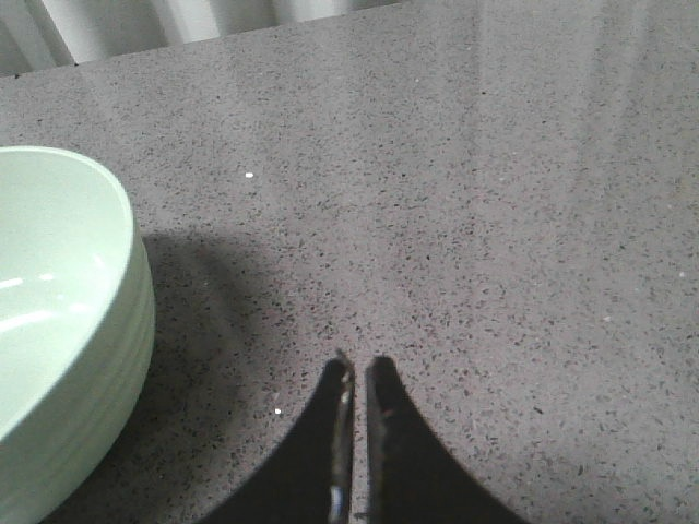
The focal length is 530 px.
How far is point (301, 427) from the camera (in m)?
0.084
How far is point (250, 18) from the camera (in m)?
0.568
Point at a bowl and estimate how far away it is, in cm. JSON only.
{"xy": [76, 286], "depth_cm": 29.1}
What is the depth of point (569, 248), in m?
0.292
